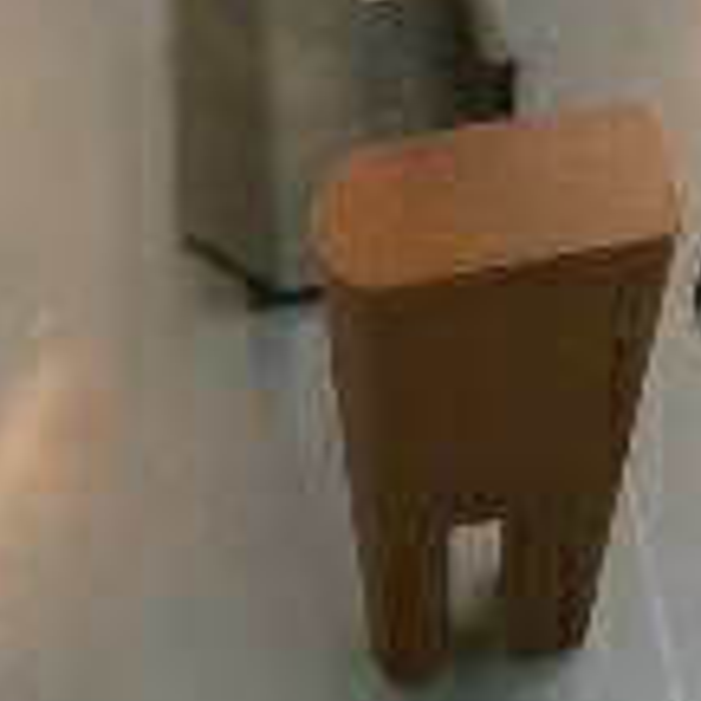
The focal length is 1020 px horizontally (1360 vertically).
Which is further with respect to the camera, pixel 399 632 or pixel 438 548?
pixel 399 632

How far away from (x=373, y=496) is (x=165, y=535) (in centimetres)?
11.9

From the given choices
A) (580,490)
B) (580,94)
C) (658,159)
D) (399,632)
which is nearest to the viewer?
(658,159)

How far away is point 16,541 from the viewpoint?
1.054 ft

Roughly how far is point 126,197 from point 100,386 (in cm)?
5.9

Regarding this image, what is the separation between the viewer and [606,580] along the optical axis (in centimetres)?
30.1

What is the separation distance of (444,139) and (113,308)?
0.20 metres

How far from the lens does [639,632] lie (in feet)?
0.96

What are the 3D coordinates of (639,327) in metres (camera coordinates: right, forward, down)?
(0.053, 0.185, -0.003)

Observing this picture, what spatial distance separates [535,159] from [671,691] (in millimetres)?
159

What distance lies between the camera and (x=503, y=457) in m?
0.21

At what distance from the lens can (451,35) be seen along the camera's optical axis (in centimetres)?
36.8

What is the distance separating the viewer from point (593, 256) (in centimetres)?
16.8

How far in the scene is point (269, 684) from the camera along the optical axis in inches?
11.71

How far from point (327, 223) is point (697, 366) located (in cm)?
19.4

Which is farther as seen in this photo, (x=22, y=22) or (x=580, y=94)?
(x=22, y=22)

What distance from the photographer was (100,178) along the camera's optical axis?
377 mm

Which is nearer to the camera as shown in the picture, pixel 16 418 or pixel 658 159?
pixel 658 159

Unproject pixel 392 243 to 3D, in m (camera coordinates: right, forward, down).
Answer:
(0.007, 0.170, -0.014)

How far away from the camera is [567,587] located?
0.864 ft

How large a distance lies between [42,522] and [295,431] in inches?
3.13

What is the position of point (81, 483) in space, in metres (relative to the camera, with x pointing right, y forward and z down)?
(-0.083, 0.328, 0.030)

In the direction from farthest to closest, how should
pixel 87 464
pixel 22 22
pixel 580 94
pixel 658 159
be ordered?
pixel 22 22, pixel 580 94, pixel 87 464, pixel 658 159
